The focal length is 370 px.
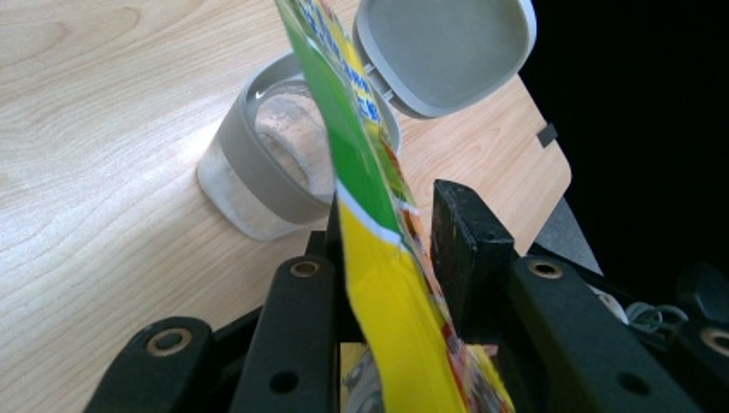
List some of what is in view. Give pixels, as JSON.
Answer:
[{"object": "bag", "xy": [379, 250]}]

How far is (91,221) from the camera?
0.201 m

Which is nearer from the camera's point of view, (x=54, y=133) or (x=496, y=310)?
(x=496, y=310)

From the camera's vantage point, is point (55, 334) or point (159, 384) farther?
point (55, 334)

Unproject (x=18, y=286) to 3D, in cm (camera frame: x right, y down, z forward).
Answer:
(-16.8, 3.9, 18.0)

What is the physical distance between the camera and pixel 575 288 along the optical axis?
0.070 metres

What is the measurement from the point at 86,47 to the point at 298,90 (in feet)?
0.444

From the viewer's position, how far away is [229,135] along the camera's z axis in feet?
0.555

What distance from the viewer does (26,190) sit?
7.45 inches

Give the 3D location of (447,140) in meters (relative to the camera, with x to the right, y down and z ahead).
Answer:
(0.084, -0.067, 0.376)

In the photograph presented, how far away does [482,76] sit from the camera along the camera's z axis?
0.568ft

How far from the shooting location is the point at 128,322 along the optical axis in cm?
20.0

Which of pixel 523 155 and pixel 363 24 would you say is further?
pixel 523 155

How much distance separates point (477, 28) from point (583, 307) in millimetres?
137

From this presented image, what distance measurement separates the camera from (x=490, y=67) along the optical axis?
16.8cm

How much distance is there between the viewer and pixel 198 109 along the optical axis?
0.246 metres

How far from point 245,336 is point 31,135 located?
8.08 inches

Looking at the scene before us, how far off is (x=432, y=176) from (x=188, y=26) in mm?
230
